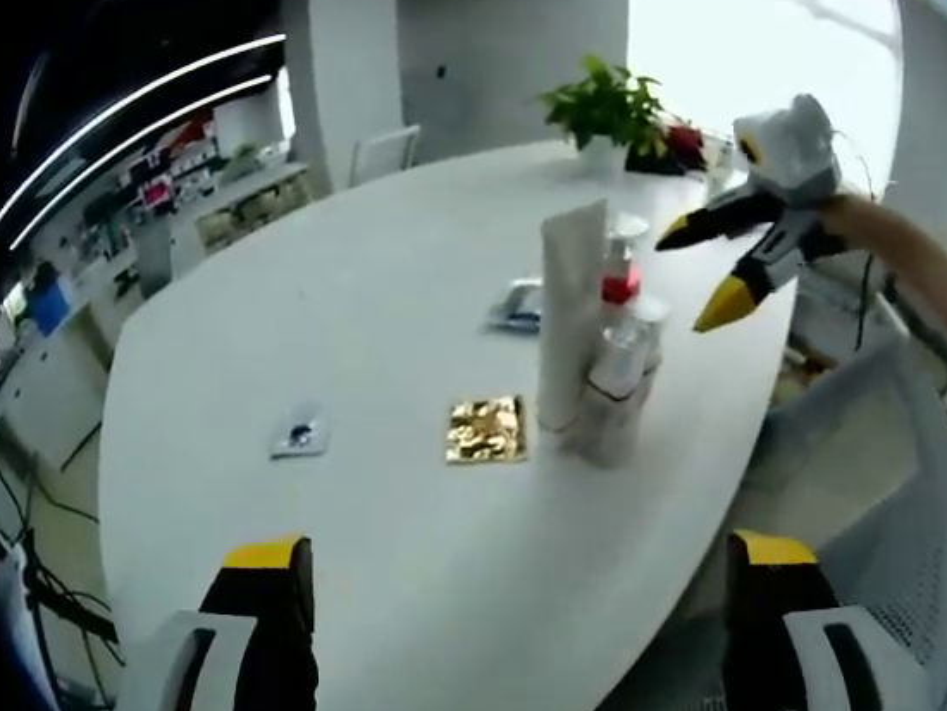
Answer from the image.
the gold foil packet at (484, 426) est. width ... 6 centimetres
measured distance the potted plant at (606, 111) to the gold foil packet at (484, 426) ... 91 centimetres
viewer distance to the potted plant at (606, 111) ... 73 centimetres
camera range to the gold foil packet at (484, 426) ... 30 centimetres
